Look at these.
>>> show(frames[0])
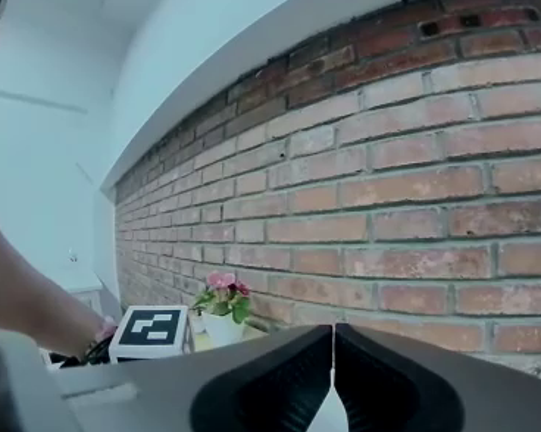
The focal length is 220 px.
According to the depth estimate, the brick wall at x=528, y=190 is 6.5 inches from the camera.
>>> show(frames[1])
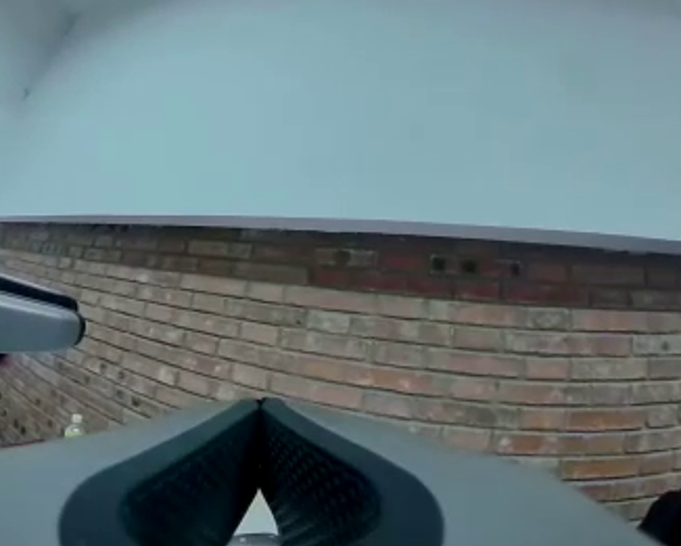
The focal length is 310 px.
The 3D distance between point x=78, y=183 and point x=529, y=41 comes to 64.3 inches.
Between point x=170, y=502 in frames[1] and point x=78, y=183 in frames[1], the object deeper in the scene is point x=78, y=183 in frames[1].
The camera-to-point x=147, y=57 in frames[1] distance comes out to 41.4 inches.
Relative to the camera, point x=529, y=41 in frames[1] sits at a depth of 30.3 inches.
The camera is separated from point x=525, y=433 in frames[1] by 26.8 inches.
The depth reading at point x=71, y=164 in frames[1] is 37.9 inches.
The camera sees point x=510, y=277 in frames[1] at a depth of 30.5 inches.
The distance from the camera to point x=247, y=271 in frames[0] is 21.8 inches.
